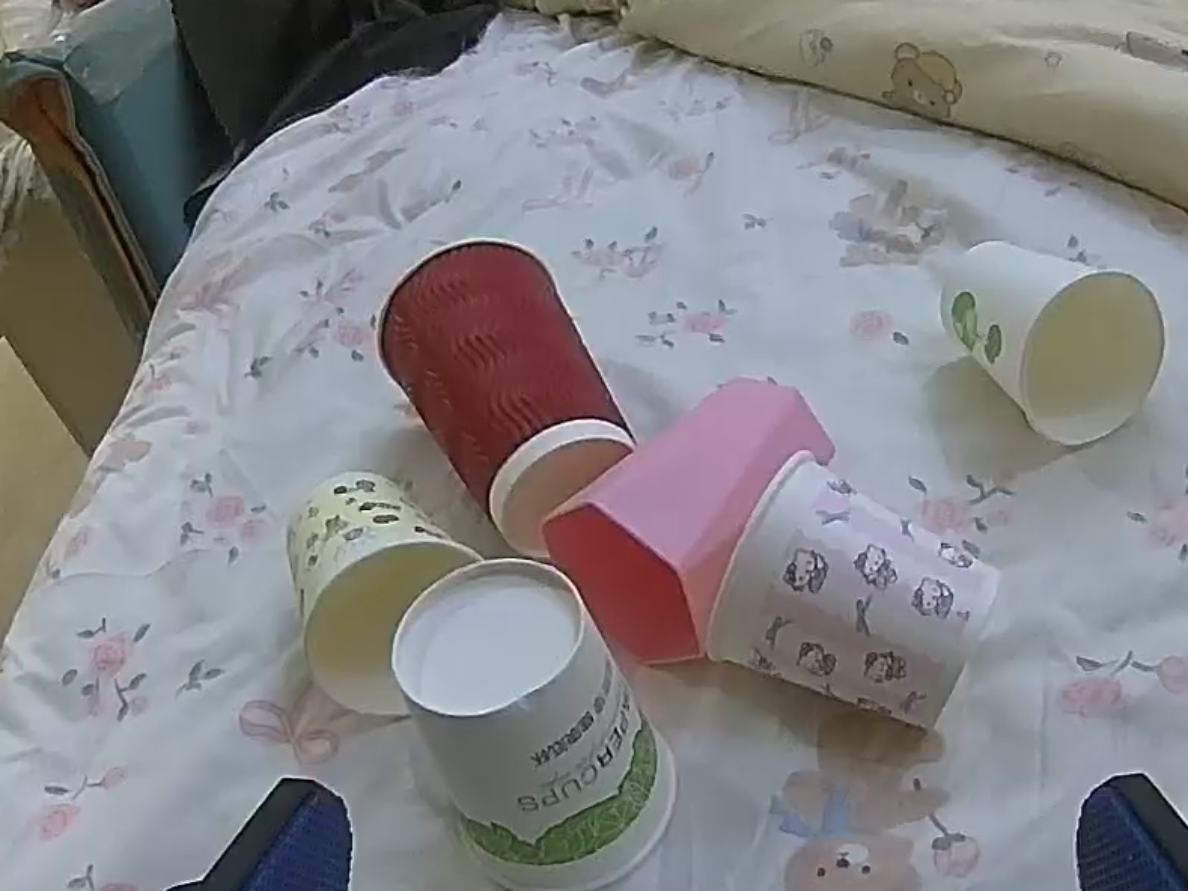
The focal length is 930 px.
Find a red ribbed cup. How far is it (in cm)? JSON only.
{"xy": [487, 351], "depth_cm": 35.0}
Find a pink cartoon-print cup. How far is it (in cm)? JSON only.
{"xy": [837, 595], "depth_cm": 25.4}
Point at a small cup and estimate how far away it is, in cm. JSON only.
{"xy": [544, 745], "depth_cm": 22.1}
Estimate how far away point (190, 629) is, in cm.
35.0
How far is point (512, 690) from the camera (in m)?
0.215
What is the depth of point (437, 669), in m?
0.223
